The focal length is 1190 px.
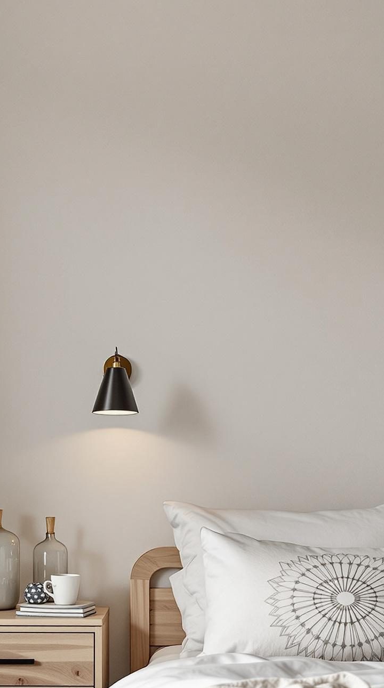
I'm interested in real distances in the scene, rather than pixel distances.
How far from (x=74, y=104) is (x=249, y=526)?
142cm

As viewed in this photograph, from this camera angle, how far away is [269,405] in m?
3.69

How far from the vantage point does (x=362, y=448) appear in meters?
3.70

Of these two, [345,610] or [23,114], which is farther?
[23,114]

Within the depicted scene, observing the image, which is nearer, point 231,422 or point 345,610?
point 345,610

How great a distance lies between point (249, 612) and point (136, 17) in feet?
6.24

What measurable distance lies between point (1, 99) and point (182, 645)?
1.75 meters

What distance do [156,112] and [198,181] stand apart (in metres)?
0.25

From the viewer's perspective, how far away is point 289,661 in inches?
105

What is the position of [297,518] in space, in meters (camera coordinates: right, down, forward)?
(0.30, 0.49, 3.35)

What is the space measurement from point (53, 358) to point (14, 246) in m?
0.37

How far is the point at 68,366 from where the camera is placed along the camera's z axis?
3.67 m

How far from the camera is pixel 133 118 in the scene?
3765 millimetres

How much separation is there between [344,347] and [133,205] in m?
0.78

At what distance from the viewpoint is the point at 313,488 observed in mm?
3673

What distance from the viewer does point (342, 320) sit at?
12.2 feet

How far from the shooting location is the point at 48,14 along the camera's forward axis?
12.4ft

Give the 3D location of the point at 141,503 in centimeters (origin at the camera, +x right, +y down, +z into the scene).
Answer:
(-16, 49, 364)

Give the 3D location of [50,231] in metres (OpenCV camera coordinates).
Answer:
(-0.44, -0.34, 3.72)

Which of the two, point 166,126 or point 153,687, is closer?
point 153,687

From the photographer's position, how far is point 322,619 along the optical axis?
2.88 meters
